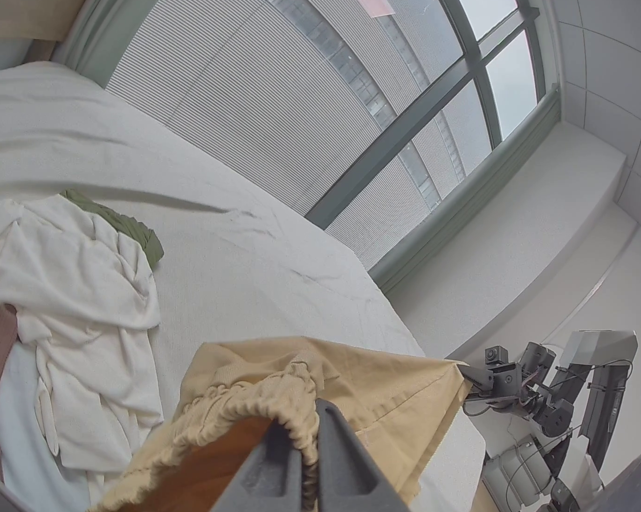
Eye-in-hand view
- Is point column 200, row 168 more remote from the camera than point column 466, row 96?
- no
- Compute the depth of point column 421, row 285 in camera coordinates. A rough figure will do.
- It's about 2.1 meters away.
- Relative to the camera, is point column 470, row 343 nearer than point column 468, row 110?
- no
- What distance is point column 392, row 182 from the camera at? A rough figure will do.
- Point column 392, row 182 sits about 1.6 meters away.
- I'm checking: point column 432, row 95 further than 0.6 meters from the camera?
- yes
